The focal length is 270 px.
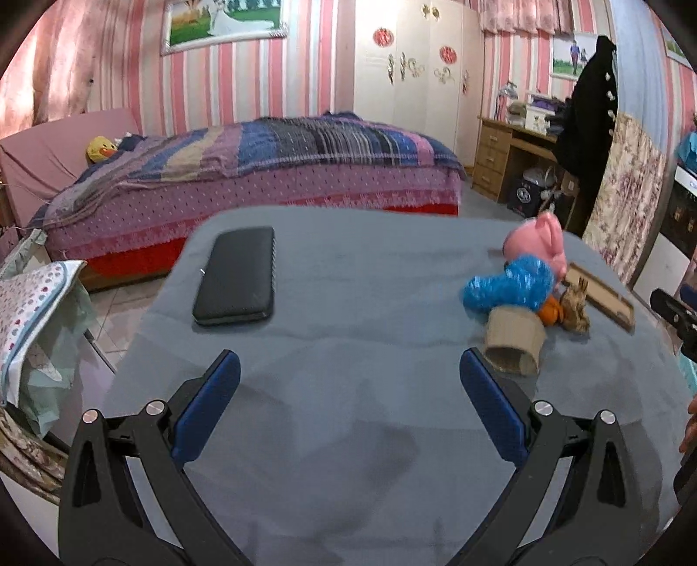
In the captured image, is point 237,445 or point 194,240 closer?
point 237,445

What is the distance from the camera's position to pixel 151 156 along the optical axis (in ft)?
3.299

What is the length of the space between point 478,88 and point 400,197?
2.402 metres

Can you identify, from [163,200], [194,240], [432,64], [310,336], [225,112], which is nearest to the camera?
[310,336]

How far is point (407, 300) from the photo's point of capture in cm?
25.7

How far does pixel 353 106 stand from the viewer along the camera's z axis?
6.812 feet

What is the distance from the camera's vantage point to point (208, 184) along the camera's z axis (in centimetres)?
85.7

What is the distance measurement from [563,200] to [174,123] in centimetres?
358.8

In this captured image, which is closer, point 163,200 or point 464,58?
point 163,200

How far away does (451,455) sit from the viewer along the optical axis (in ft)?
0.453

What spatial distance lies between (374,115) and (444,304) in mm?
2451

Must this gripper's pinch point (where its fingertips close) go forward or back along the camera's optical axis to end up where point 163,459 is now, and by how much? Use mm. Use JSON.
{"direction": "back", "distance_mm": 89}

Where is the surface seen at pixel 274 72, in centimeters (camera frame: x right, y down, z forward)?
(-76.1, -209.7, 209.8)

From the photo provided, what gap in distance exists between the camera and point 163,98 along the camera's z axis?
1796 millimetres

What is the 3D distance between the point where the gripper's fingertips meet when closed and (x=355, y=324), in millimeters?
103

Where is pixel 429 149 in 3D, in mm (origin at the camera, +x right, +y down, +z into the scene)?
(368, -576, 1084)

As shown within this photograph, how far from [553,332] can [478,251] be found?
150 mm

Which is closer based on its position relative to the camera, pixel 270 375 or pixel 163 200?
pixel 270 375

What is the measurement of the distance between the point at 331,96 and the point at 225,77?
117.0cm

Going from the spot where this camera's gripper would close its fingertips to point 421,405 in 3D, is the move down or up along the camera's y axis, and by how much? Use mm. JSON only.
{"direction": "down", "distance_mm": 56}

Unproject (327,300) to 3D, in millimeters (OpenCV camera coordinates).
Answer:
(-20, 23, 255)

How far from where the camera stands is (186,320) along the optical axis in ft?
0.735

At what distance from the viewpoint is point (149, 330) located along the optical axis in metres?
0.209

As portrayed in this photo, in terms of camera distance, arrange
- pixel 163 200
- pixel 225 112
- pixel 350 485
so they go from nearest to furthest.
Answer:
pixel 350 485
pixel 163 200
pixel 225 112

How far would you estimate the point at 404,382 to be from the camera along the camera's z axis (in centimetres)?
18.7

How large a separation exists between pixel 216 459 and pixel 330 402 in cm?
9.1

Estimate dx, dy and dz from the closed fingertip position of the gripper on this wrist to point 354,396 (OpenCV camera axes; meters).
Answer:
(0.004, 0.050, 0.047)
